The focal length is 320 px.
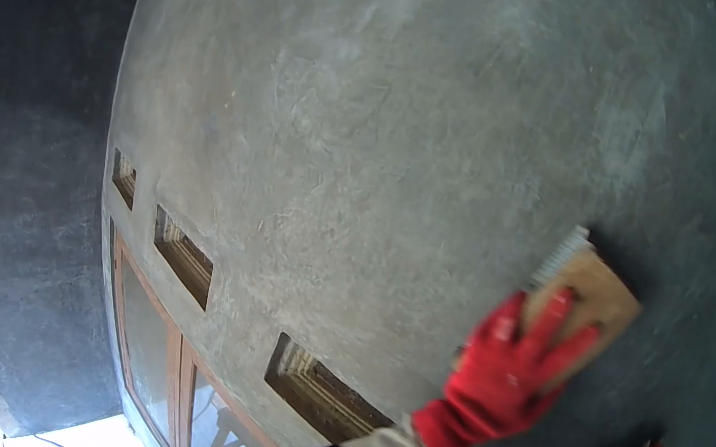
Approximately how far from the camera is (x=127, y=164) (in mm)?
970

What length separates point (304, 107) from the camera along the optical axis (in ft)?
1.33

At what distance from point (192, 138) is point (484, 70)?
0.55 m

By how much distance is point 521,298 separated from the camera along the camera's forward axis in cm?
25.7

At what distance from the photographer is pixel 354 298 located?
1.296 feet

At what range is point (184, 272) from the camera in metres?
0.69

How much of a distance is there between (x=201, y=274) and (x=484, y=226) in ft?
2.13

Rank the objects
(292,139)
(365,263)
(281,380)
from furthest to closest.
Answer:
1. (281,380)
2. (292,139)
3. (365,263)

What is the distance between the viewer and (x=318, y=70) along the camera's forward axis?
15.15 inches

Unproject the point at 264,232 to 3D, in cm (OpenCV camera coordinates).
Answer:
(-14.3, 1.5, 47.1)

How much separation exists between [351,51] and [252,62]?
0.20m

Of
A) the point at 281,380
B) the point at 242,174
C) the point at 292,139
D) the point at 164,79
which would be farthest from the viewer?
the point at 164,79

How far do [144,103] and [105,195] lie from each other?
592 mm

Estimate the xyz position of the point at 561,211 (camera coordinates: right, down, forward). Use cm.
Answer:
(19.5, -0.7, 25.5)

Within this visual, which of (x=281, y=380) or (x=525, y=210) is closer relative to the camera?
(x=525, y=210)

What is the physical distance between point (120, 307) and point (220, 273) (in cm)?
113.0

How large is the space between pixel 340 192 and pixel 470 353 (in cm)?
24.1

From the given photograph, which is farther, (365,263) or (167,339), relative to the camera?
(167,339)

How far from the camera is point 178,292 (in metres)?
0.67

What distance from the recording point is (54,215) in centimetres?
87.7

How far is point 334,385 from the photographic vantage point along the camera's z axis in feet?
1.74

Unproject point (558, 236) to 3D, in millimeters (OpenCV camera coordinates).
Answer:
(193, 16, 259)
